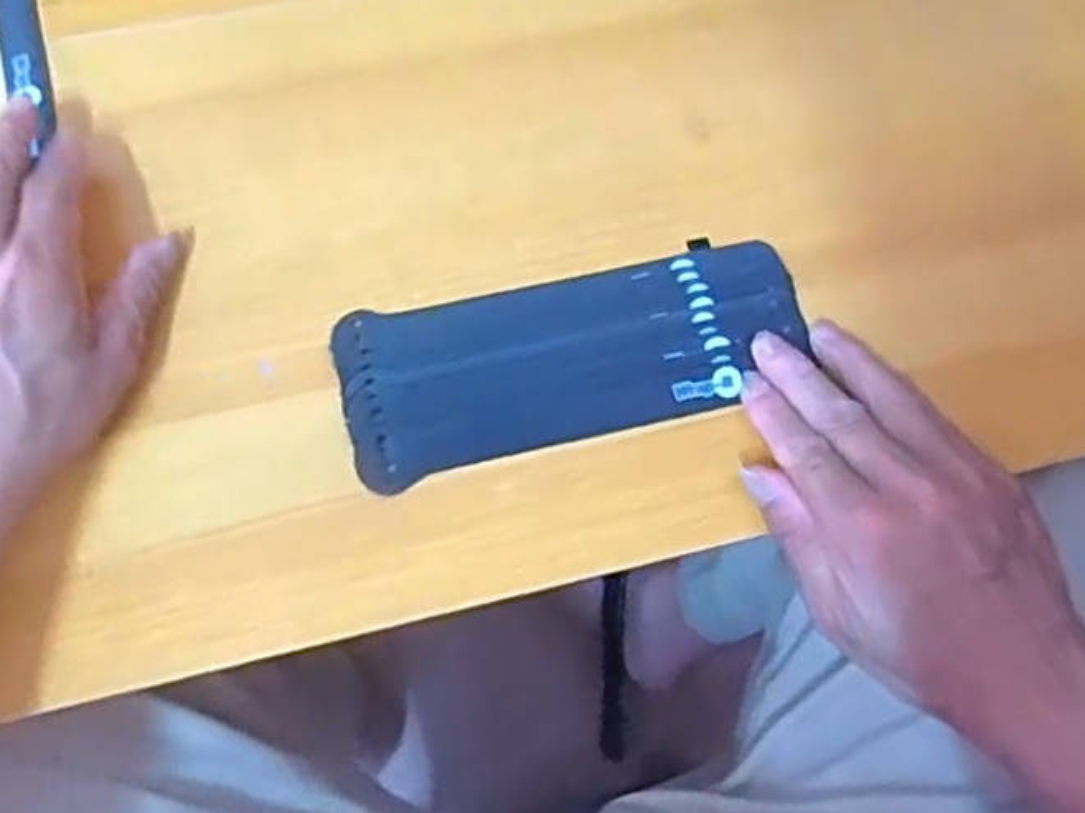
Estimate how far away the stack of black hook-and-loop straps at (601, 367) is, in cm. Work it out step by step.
Opposite edges: (342, 410), (798, 303)
Real size ≈ 20.3 cm
Size in the image = √((798 - 342)² + (410 - 303)²) = 468 px
Focal length ≈ 970 px
Depth = focal length × real size / size in the image = 970 × 20.3 / 468 = 42.1 cm
